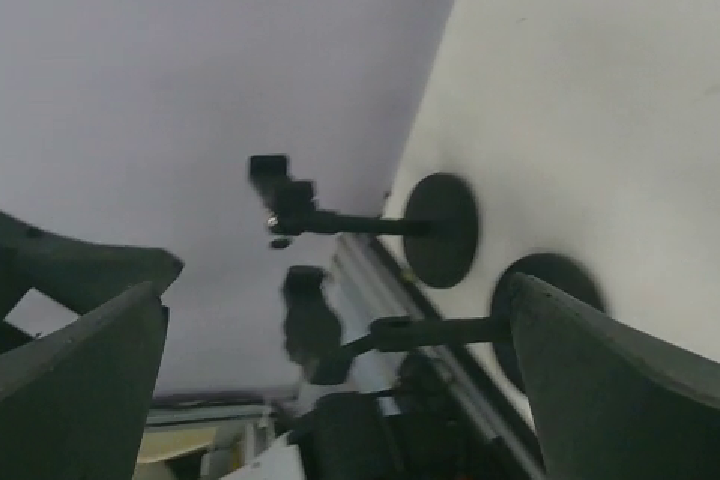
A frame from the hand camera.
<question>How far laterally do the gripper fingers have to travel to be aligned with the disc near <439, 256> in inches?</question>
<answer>Roughly 4 inches right.</answer>
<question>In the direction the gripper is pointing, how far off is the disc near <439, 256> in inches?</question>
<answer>About 10 inches.</answer>
